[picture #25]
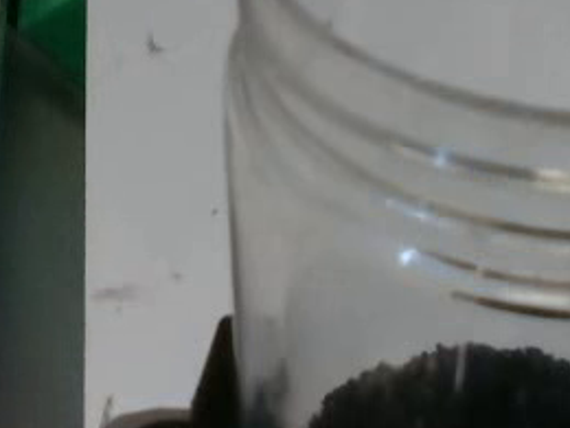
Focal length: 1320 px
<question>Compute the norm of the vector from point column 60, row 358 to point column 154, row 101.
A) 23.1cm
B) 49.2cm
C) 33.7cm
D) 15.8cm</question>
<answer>C)</answer>
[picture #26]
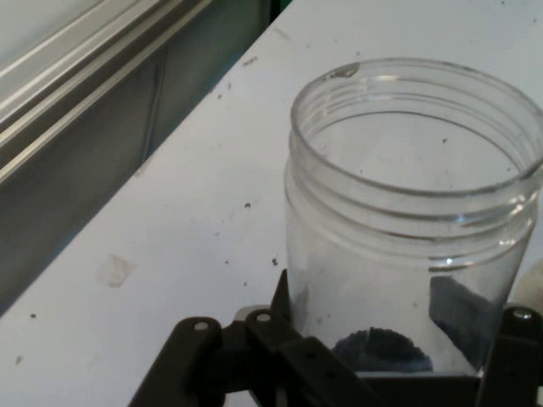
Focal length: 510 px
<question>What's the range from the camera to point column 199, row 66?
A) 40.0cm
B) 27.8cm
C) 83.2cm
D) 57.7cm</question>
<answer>C)</answer>
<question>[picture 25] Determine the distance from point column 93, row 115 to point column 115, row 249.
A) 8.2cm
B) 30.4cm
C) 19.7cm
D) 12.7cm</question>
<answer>A)</answer>
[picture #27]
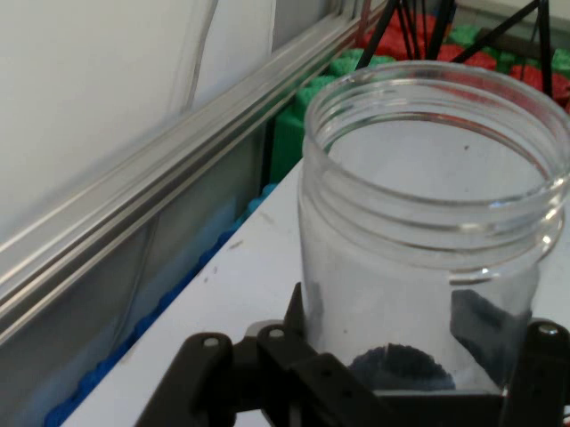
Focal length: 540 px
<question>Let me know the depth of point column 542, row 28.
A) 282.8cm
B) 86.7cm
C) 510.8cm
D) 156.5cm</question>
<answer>B)</answer>
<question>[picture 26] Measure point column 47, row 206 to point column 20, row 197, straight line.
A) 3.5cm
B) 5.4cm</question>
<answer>B)</answer>
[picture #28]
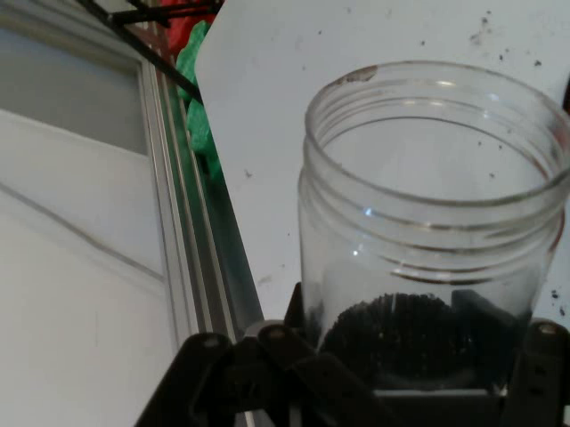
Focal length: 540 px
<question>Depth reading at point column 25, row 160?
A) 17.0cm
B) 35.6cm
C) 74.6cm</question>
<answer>C)</answer>
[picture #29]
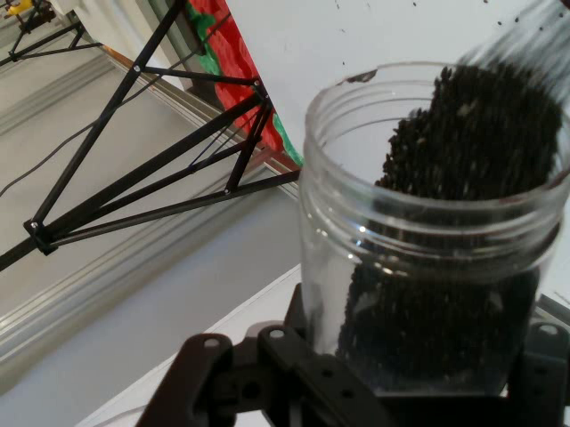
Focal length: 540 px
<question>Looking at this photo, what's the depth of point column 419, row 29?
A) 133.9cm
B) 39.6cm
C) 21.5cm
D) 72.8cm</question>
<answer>B)</answer>
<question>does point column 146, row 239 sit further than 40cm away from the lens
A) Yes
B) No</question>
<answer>A)</answer>
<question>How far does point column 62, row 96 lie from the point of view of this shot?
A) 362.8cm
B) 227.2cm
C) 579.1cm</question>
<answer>B)</answer>
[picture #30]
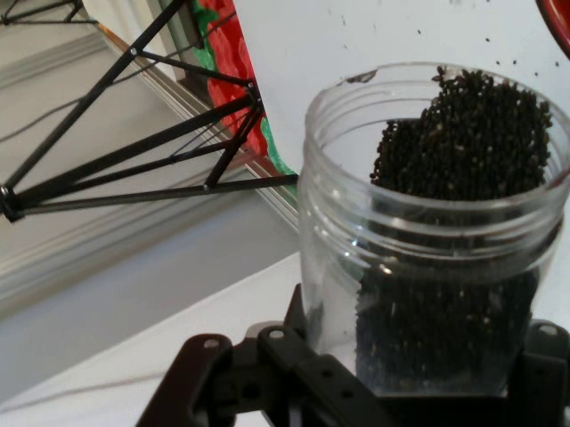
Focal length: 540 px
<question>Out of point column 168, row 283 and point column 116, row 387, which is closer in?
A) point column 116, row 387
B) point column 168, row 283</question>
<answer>A)</answer>
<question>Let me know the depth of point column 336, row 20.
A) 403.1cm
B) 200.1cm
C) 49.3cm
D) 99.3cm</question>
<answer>C)</answer>
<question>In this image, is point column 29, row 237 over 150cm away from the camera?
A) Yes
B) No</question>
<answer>B)</answer>
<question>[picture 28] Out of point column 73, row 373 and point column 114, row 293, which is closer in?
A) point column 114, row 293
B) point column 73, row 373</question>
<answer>B)</answer>
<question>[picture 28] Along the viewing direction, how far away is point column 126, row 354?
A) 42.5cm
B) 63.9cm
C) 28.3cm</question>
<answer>B)</answer>
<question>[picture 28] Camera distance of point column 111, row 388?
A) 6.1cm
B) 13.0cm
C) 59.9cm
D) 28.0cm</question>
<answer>C)</answer>
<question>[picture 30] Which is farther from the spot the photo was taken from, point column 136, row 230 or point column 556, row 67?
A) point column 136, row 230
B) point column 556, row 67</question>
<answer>A)</answer>
